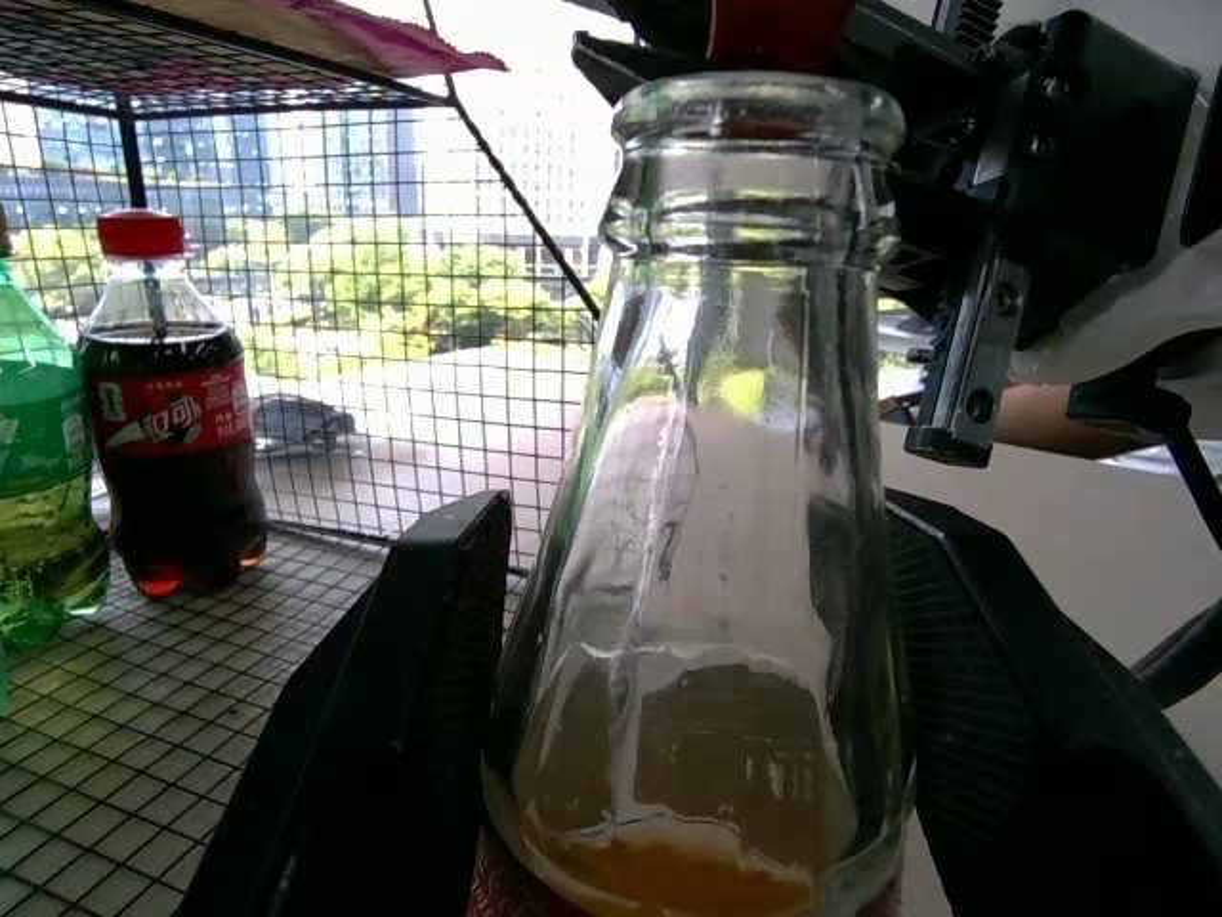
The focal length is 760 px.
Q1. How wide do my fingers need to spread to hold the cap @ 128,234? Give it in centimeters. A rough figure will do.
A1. 2

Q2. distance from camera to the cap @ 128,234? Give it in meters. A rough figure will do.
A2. 0.28

